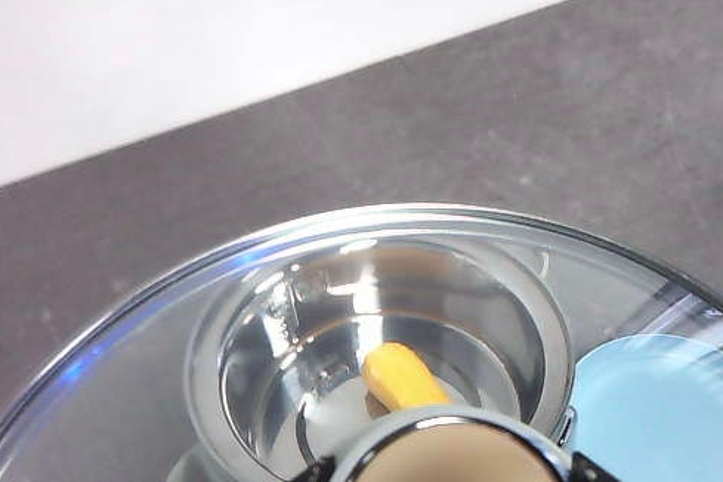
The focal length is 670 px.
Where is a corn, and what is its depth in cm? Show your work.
Pixel: (399, 377)
Opposite edges: (379, 398), (426, 365)
Apparent size = √((426 - 379)² + (398 - 365)²) = 57 px
Real size ≈ 4.1 cm
Distance from the camera = focal length · real size / apparent size = 670 · 4.1 / 57 = 48.2 cm
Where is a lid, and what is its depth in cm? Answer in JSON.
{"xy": [104, 473], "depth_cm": 50.8}
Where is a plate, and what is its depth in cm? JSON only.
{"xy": [679, 420], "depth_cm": 53.6}
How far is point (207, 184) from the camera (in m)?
0.710
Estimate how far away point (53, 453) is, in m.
0.518
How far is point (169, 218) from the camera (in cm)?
67.9
